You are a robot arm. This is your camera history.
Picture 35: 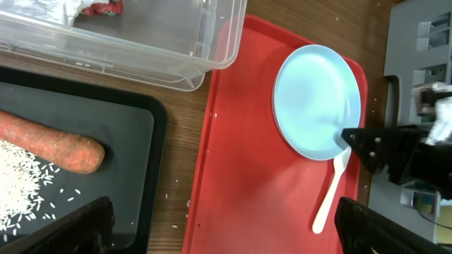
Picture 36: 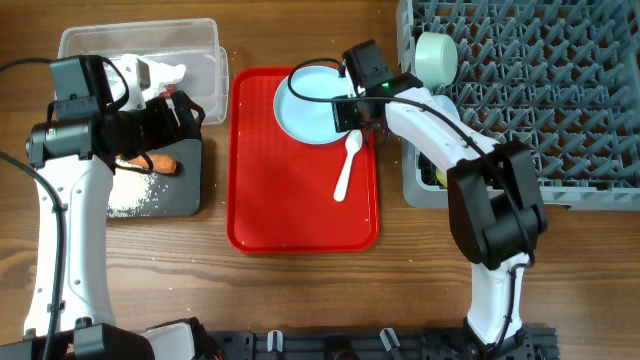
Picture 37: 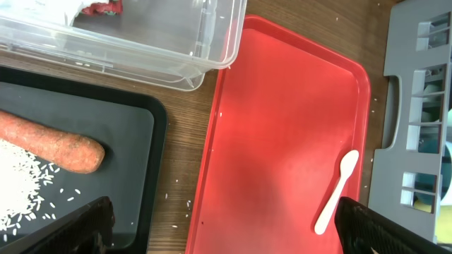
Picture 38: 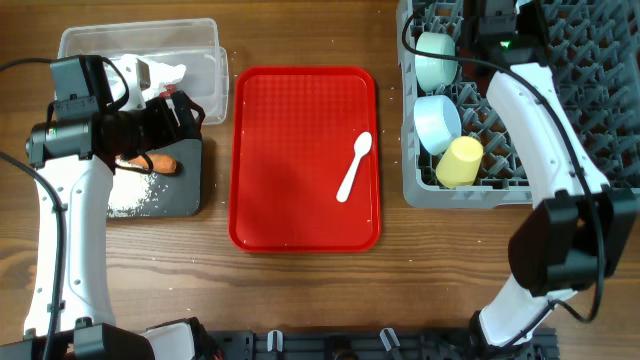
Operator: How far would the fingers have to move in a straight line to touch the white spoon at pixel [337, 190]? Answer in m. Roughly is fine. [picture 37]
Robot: 0.36 m
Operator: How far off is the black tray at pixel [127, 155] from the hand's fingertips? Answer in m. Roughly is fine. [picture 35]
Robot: 0.21 m
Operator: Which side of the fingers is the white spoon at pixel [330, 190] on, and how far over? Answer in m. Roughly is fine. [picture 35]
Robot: right: 0.18 m
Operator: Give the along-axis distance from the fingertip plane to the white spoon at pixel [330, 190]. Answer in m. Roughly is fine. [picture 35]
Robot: 0.23 m
